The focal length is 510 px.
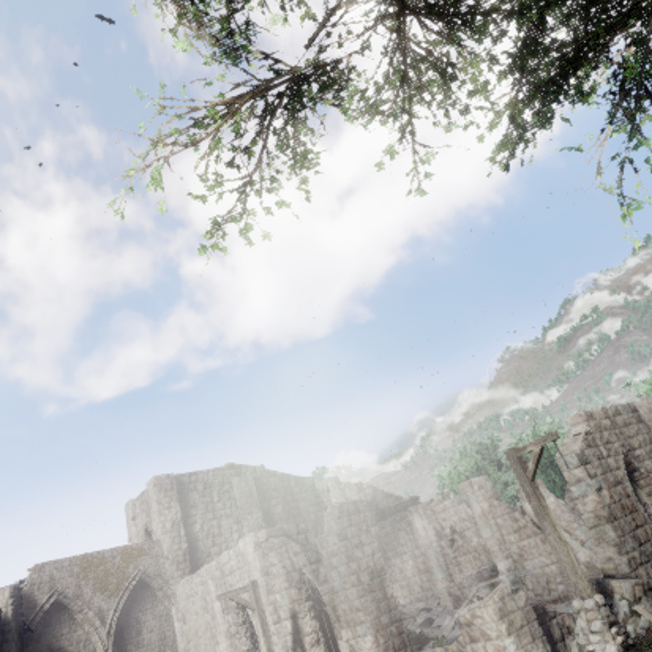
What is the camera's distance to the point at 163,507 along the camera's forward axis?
1115 inches

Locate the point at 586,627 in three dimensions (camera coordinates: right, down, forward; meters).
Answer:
(5.72, 6.65, 11.12)

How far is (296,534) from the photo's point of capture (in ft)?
69.8

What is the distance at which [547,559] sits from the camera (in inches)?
1006

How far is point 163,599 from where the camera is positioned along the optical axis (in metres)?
26.0

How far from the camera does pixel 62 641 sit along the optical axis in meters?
22.4

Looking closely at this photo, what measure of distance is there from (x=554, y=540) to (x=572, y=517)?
15617mm

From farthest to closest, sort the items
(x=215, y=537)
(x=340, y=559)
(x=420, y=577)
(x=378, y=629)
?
(x=420, y=577)
(x=215, y=537)
(x=340, y=559)
(x=378, y=629)

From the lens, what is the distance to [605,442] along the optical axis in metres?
19.1

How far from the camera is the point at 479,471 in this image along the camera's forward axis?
4665 centimetres

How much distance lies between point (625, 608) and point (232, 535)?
22.0 metres

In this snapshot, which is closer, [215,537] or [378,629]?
[378,629]

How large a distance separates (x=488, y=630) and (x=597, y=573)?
48.0 ft

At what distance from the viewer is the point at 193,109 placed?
3.46m

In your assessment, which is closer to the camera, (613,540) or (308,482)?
(613,540)

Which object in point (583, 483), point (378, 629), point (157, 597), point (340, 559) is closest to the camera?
point (378, 629)

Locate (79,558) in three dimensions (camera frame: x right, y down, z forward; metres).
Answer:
(-12.13, 11.47, 24.48)

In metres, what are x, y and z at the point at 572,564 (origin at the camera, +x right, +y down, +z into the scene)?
(5.63, 5.49, 11.60)

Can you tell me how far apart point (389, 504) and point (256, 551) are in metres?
23.4

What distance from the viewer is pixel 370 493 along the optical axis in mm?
42701

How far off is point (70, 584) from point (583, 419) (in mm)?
24035

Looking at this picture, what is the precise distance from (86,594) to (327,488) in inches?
1013

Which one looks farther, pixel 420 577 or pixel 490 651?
pixel 420 577
